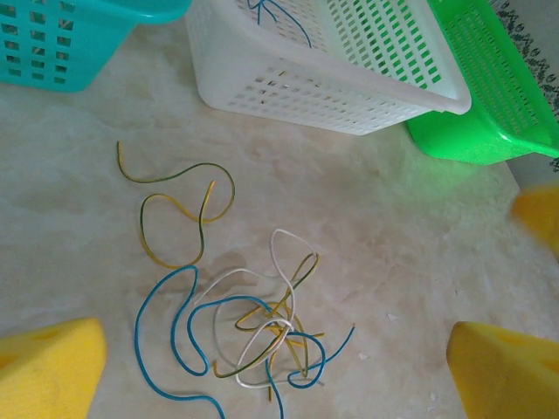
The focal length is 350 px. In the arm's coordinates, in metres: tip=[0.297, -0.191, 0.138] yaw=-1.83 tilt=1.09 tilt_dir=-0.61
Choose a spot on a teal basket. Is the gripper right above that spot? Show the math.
Teal basket: at (58, 43)
Going straight down, the gripper lands at: (149, 371)
Error right in the picture: about -0.089 m
Error up in the picture: about 0.139 m
Picture right, in the arm's axes = (cos(yaw), sin(yaw)) = (cos(-1.83), sin(-1.83)) = (-0.256, -0.967)
Picture up, in the arm's axes = (-sin(yaw), cos(yaw)) = (0.967, -0.256)
Move = error right * picture right + error up * picture up = -0.089 * (-0.256, -0.967) + 0.139 * (0.967, -0.256) = (0.157, 0.050) m
Target = tip + move = (0.297, -0.191) + (0.157, 0.050) = (0.454, -0.141) m
Distance to move = sqrt(0.157^2 + 0.050^2) = 0.165 m
Lined up (within 0.02 m)? 0.165 >= 0.02, so no
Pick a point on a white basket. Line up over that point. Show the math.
White basket: at (328, 92)
Going straight down, the gripper lands at: (149, 371)
Error right in the picture: about 0.074 m
Error up in the picture: about 0.188 m
Picture right, in the arm's axes = (cos(yaw), sin(yaw)) = (cos(-1.83), sin(-1.83)) = (-0.256, -0.967)
Picture up, in the arm's axes = (-sin(yaw), cos(yaw)) = (0.967, -0.256)
Move = error right * picture right + error up * picture up = 0.074 * (-0.256, -0.967) + 0.188 * (0.967, -0.256) = (0.163, -0.120) m
Target = tip + move = (0.297, -0.191) + (0.163, -0.120) = (0.460, -0.311) m
Distance to move = sqrt(0.163^2 + (-0.120)^2) = 0.202 m
Lined up already (within 0.02 m)? 0.202 >= 0.02, so no
